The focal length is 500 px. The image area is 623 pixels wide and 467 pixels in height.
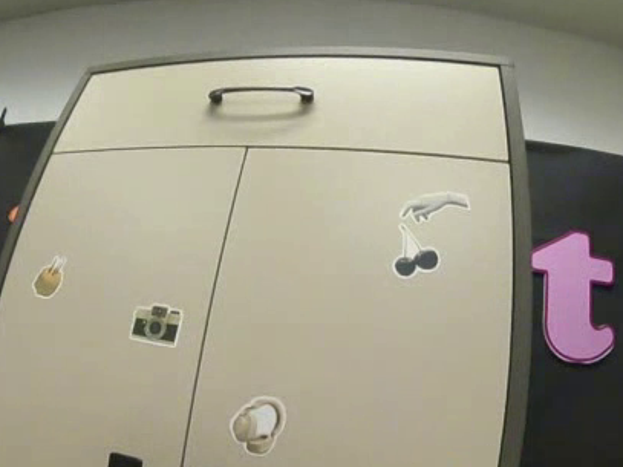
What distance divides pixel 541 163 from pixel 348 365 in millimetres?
918

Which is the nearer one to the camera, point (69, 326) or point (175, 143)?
point (69, 326)

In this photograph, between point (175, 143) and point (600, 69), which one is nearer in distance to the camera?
point (175, 143)

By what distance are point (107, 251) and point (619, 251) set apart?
0.998 m

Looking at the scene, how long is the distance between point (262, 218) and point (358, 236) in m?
0.094

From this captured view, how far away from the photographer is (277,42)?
2067 mm

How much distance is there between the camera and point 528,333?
38.0cm

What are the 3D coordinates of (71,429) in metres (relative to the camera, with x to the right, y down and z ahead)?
(-0.222, 0.197, 0.377)

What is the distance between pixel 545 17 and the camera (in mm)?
2083

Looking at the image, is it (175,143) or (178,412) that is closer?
(178,412)

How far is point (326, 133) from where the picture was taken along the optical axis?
0.525 metres

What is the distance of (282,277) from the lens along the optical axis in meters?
0.431

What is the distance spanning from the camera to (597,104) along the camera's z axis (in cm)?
175.0

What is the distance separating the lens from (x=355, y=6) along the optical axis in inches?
87.43

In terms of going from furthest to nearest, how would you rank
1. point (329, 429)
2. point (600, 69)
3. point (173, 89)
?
1. point (600, 69)
2. point (173, 89)
3. point (329, 429)

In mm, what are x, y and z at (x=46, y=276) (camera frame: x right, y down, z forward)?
(-278, 43, 462)

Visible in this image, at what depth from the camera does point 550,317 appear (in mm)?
885

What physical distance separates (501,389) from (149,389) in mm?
299

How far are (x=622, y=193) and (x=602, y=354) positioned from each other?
0.451 m

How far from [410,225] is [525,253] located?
0.110 metres

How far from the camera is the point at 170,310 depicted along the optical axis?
16.84 inches

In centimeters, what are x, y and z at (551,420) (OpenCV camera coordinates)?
(46.0, 38.4, 78.4)

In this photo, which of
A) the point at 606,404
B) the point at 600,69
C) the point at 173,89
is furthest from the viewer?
the point at 600,69
